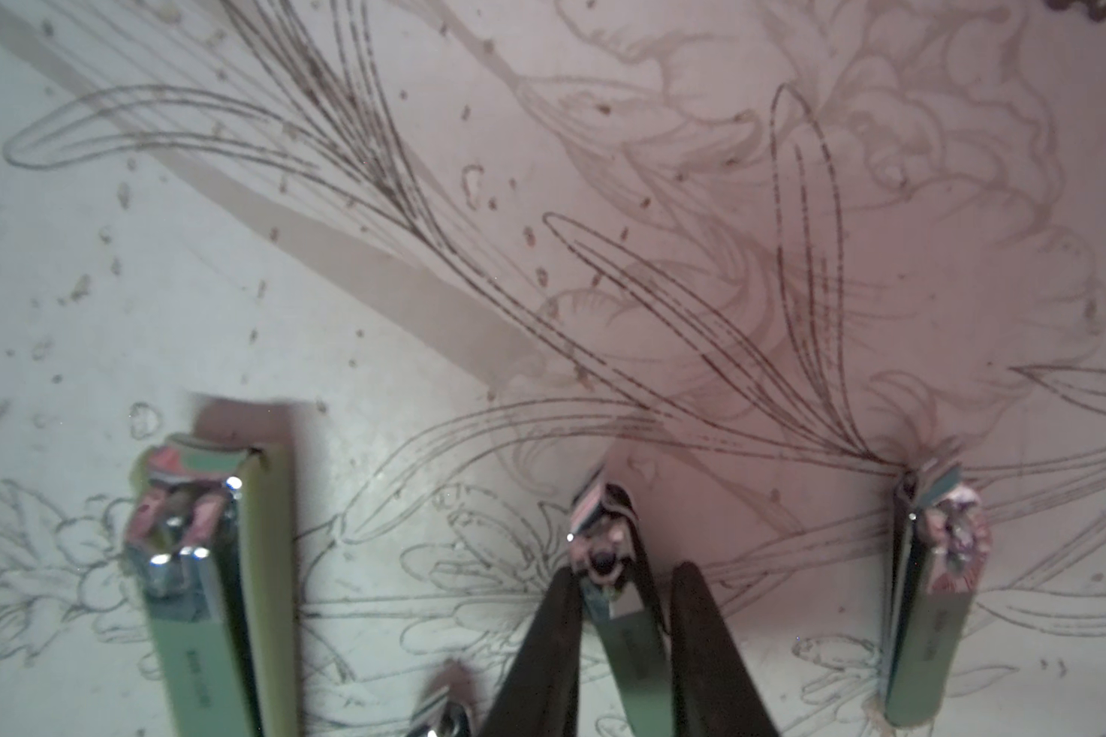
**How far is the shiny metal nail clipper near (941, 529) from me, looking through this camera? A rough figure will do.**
9 centimeters

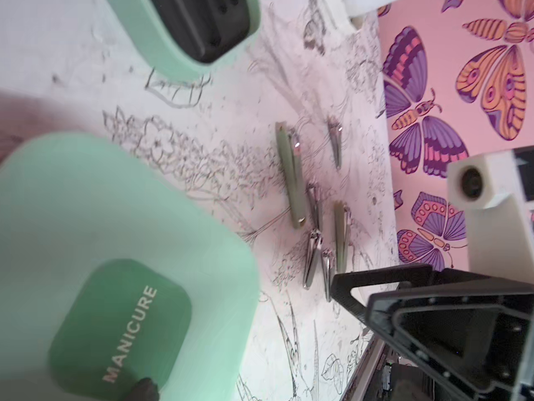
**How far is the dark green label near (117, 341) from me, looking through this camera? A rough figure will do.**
9 centimeters

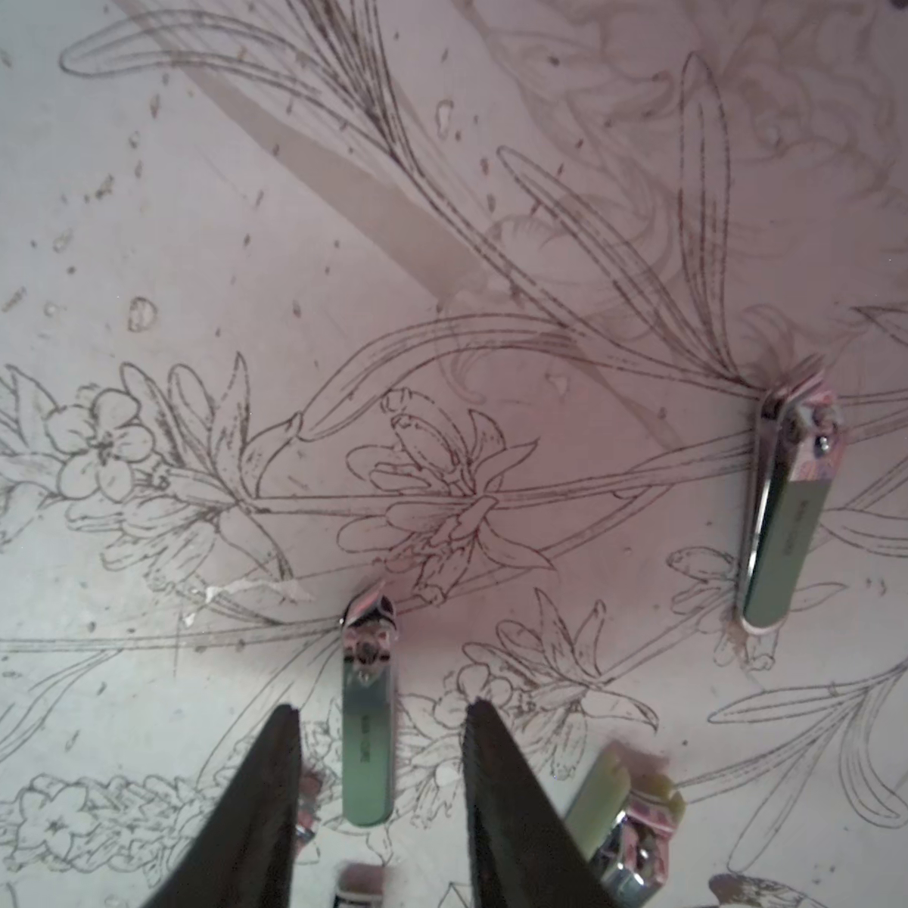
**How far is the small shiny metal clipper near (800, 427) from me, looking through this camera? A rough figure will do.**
11 centimeters

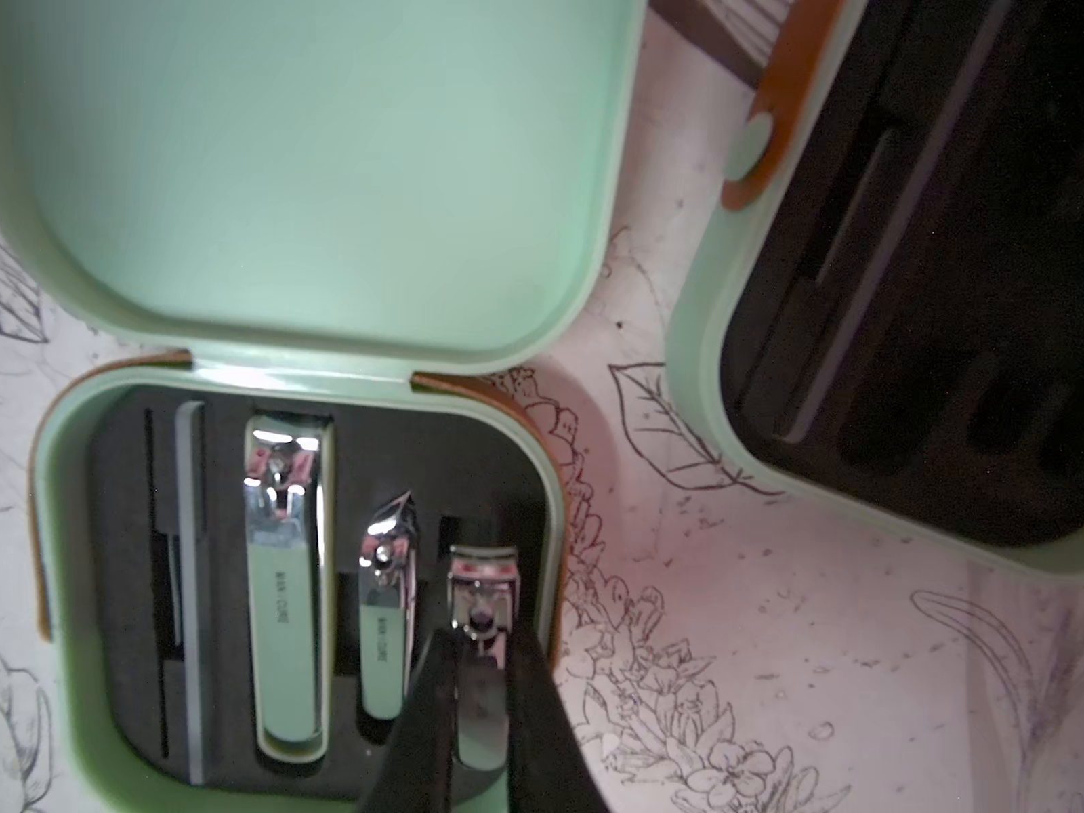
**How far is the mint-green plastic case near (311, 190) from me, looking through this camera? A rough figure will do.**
8 centimeters

